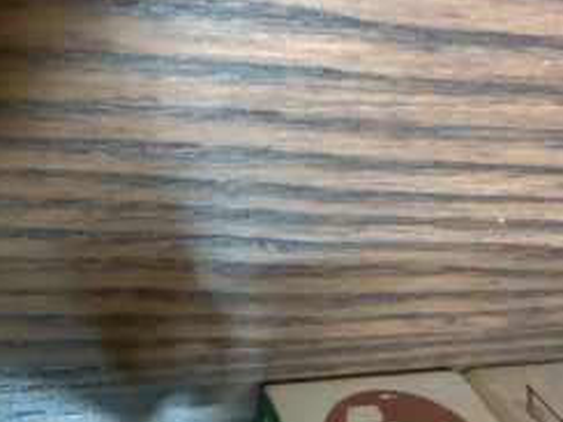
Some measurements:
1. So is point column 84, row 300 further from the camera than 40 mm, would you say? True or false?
True
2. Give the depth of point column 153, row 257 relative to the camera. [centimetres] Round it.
9 cm
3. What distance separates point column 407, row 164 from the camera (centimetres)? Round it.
10 cm
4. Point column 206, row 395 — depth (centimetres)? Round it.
10 cm
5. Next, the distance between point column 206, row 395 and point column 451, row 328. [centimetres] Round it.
4 cm
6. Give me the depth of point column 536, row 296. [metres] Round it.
0.11 m
